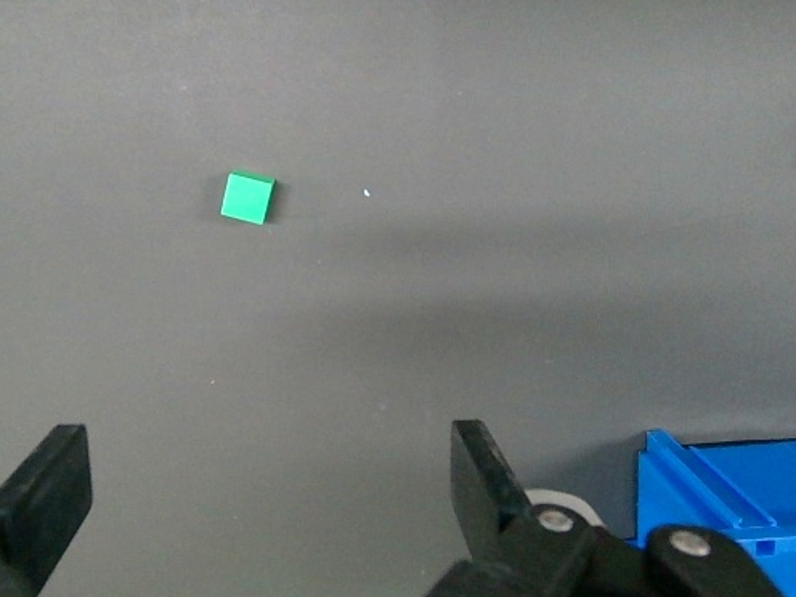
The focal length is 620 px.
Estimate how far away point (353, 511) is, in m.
0.604
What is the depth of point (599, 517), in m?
0.597
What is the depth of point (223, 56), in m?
0.518
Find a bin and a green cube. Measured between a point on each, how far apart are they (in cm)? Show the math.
Bin: pixel (740, 471), depth ≈ 53.0 cm
Green cube: pixel (246, 198), depth ≈ 51.1 cm
Offset across the image ≈ 48.2 cm
Depth offset = 53.0 - 51.1 = 1.9 cm
Total distance = √(offset across the image² + depth offset²) = √(48.2² + 1.9²) = 48.2 cm
